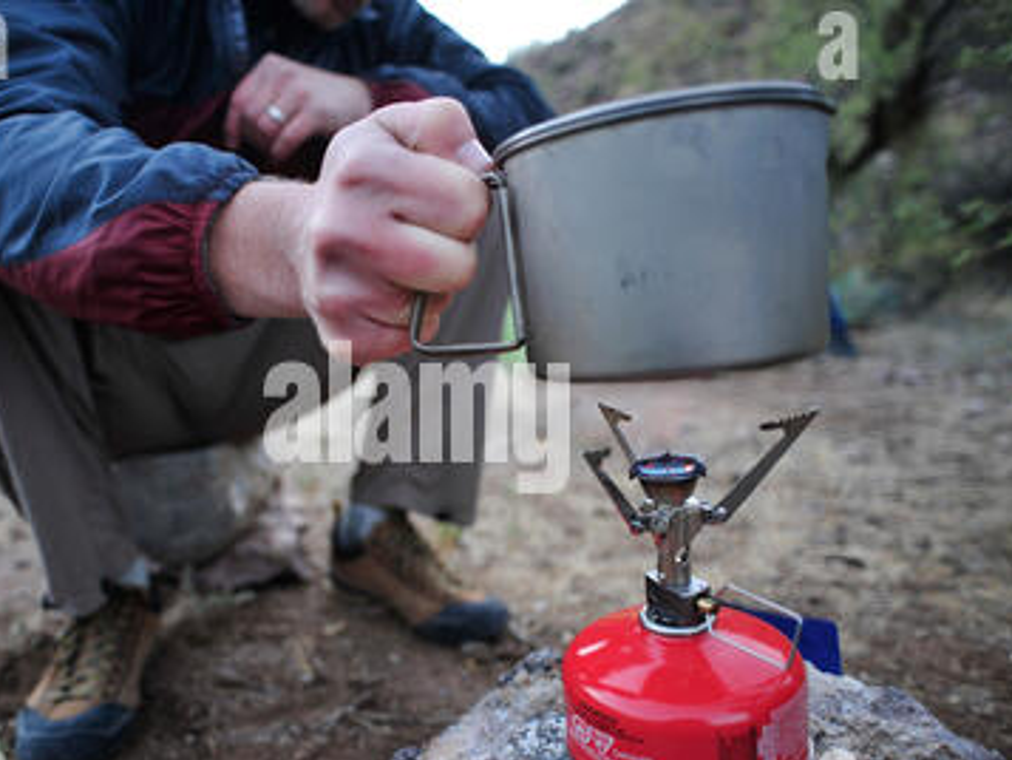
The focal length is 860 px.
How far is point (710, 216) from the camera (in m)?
0.321
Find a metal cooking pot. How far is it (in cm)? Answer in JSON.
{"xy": [667, 233], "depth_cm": 32.2}
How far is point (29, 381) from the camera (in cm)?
67.2
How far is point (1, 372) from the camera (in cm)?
65.7
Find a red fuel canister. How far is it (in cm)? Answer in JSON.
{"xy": [687, 713], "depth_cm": 37.8}
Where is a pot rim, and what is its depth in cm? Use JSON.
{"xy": [664, 106], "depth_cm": 31.3}
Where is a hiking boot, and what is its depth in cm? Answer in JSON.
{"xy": [89, 687], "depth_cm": 68.4}
